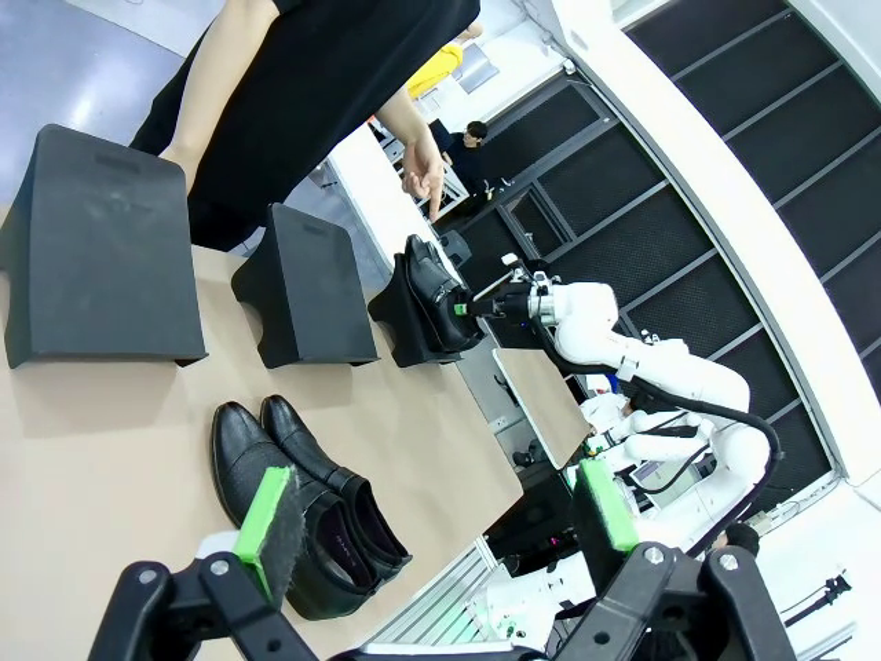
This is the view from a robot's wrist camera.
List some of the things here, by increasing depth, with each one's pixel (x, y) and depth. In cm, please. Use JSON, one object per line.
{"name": "black shoe stand", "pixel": [97, 256], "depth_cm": 40.5}
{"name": "black leather shoe", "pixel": [332, 576], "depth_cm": 45.8}
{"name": "black leather shoe", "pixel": [278, 417], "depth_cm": 59.1}
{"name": "black shoe stand", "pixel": [302, 280], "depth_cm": 71.6}
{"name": "black leather shoe", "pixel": [434, 289], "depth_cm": 104.1}
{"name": "black shoe stand", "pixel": [395, 307], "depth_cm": 105.0}

